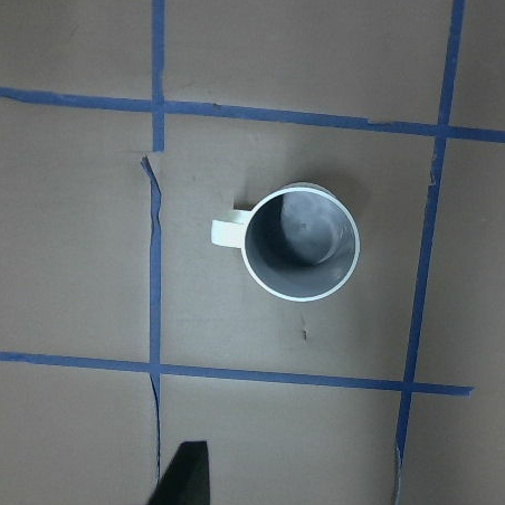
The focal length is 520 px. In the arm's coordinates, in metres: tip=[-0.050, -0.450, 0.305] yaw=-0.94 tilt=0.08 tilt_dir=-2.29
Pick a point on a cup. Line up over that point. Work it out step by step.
Cup: pixel (298, 238)
Going straight down, the gripper lands at: (336, 291)
Offset right in the picture ≈ -0.030 m
Offset up in the picture ≈ 0.027 m
Picture right, in the arm's axes = (cos(yaw), sin(yaw)) = (cos(-0.94), sin(-0.94)) = (0.590, -0.808)
Picture up, in the arm's axes = (-sin(yaw), cos(yaw)) = (0.808, 0.590)
Move = offset right × picture right + offset up × picture up = -0.030 × (0.590, -0.808) + 0.027 × (0.808, 0.590) = (0.004, 0.040) m
Goal = tip + move = (-0.050, -0.450) + (0.004, 0.040) = (-0.046, -0.410) m
Length of the move = √(0.004² + 0.040²) = 0.040 m
Lined up before the move (within 0.02 m)? 0.040 ≥ 0.02, so no
